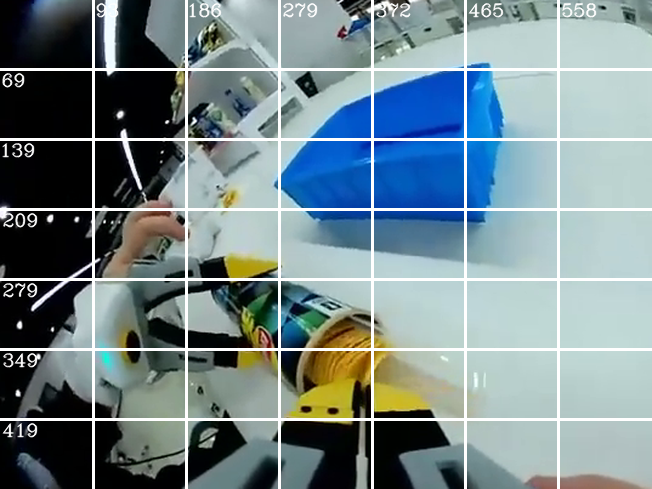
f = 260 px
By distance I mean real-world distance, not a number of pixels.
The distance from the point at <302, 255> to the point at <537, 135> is 29.2 centimetres.
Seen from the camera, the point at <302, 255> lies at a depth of 30.2 centimetres.
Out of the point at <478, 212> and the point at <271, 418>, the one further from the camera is the point at <271, 418>.
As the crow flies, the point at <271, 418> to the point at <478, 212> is 24.1 centimetres.
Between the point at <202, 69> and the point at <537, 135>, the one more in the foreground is the point at <537, 135>.
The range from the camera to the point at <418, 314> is 16.2 centimetres.
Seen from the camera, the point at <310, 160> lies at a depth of 31.2 centimetres.
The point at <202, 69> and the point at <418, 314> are 124.5 centimetres apart.
